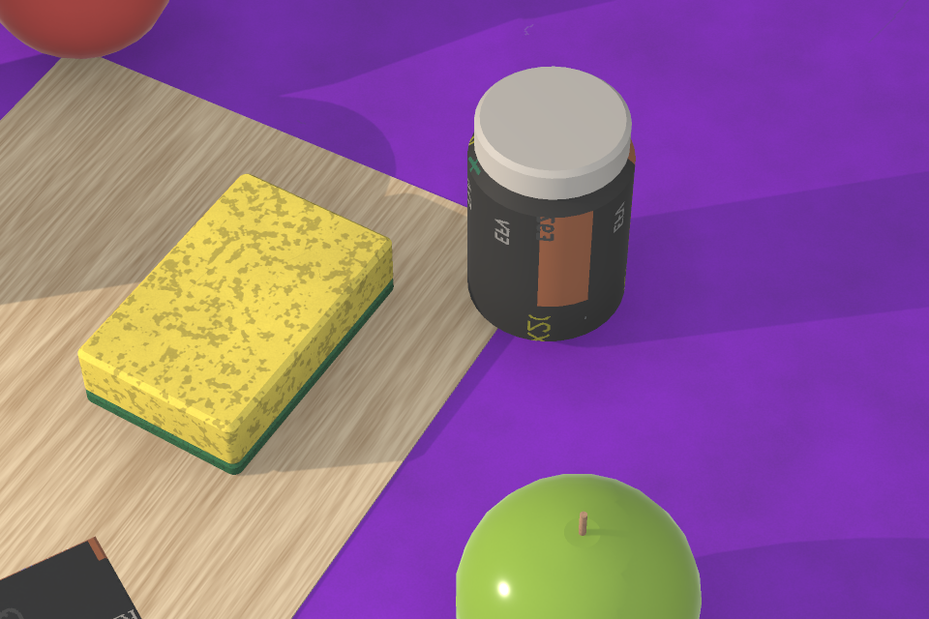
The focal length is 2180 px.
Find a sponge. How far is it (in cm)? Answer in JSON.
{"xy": [237, 322], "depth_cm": 81.8}
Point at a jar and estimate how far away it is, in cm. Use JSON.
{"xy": [549, 203], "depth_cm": 78.7}
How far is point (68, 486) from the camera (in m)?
0.805
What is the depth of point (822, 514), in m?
0.798
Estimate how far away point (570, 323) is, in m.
0.835
